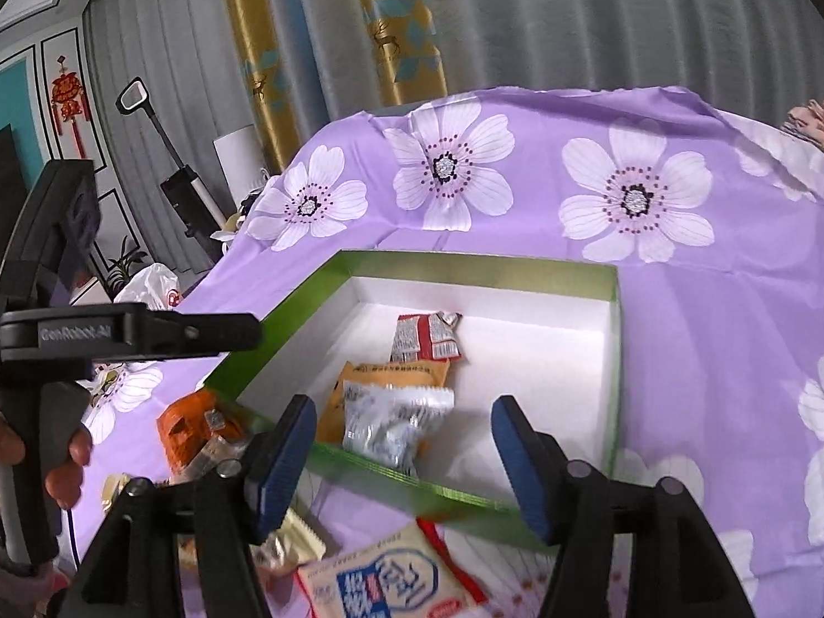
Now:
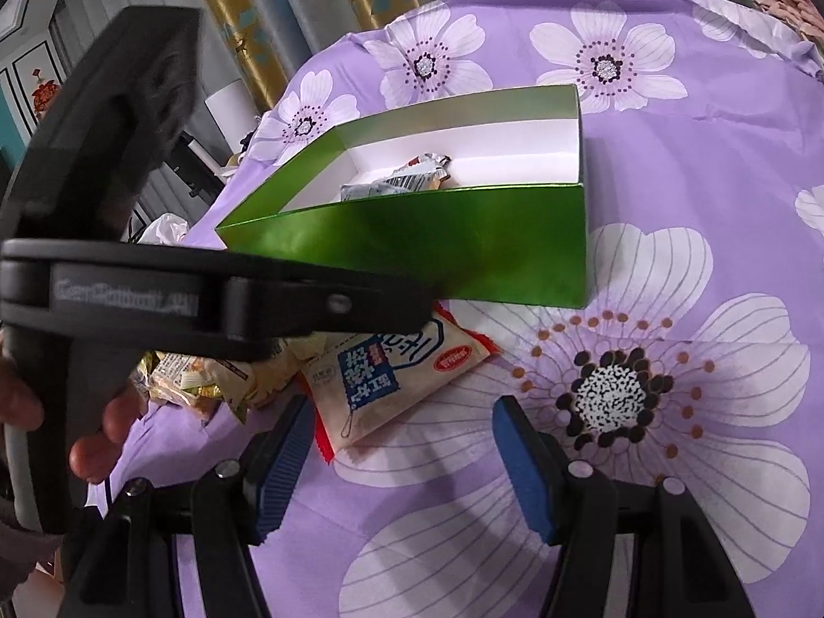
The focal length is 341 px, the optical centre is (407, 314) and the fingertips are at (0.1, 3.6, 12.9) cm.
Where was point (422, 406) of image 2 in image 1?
out of view
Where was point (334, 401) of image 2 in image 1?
out of view
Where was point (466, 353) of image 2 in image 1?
[456, 607]
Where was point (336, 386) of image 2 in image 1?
[336, 609]
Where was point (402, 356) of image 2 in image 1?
[398, 598]
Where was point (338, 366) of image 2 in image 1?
[337, 589]
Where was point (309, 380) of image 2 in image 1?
[308, 591]
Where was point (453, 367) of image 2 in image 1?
out of view
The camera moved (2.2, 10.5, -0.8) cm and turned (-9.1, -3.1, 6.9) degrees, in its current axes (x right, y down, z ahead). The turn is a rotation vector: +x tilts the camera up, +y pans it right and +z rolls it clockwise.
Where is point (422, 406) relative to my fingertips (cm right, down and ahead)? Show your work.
Match in image 1: out of view, so can't triangulate
Depth ≈ 15.4 cm
Right of the camera = (x − centre x) × depth / focal length = (422 − 407) × 15.4 / 341 = 0.7 cm
Down from the camera = (y − centre y) × depth / focal length = (406 − 314) × 15.4 / 341 = 4.2 cm
Offset = (right, down, depth) − fingertips = (0.7, 4.2, 15.4) − (0.1, 3.6, 12.9) = (0.6, 0.6, 2.5) cm
Between the fingers? no
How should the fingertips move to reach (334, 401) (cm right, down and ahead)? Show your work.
Match in image 1: out of view, so can't triangulate
Depth ≈ 15.3 cm
Right of the camera ≈ -3.4 cm
Down from the camera ≈ 4.1 cm
Offset = (right, down, depth) − fingertips = (-3.4, 4.1, 15.3) − (0.1, 3.6, 12.9) = (-3.5, 0.5, 2.4) cm
Between the fingers? no
